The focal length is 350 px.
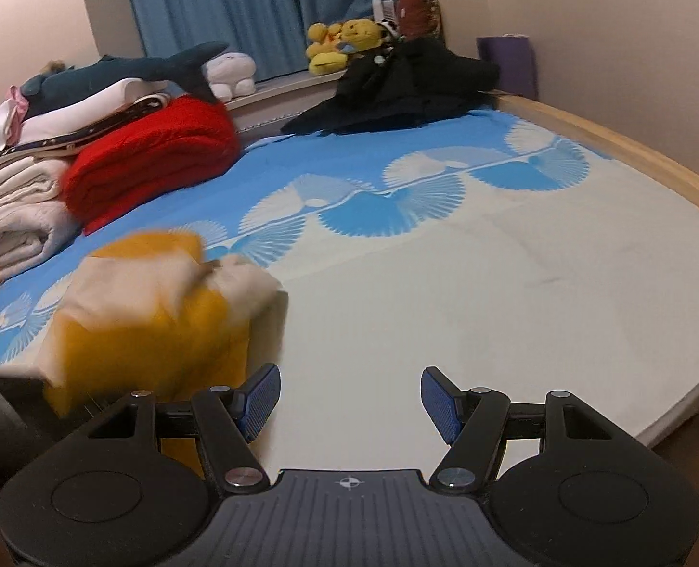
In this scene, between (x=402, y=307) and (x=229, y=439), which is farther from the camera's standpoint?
(x=402, y=307)

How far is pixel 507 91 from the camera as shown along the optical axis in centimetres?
115.4

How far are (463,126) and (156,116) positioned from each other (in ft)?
2.825

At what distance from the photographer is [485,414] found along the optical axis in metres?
0.079

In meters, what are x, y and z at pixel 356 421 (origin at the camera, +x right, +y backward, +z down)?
(0.006, -0.293, 0.117)

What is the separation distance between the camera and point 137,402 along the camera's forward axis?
79 mm

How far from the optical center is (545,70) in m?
1.060

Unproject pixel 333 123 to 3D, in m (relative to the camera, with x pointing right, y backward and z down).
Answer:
(-0.047, -1.017, -0.485)

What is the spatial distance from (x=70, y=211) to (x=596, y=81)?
5.702ft

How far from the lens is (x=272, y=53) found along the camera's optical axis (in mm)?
1728

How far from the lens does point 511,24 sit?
1091mm

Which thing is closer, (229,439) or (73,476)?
(73,476)

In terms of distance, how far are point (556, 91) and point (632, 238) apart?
1.032 m

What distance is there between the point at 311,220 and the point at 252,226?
123 millimetres

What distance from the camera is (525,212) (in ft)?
1.600

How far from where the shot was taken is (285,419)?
0.309 meters

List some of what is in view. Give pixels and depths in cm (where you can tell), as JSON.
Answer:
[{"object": "garment", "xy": [161, 296]}, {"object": "red folded blanket", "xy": [151, 157], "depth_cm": 84.6}, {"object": "shark plush", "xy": [128, 71], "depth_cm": 85.2}]
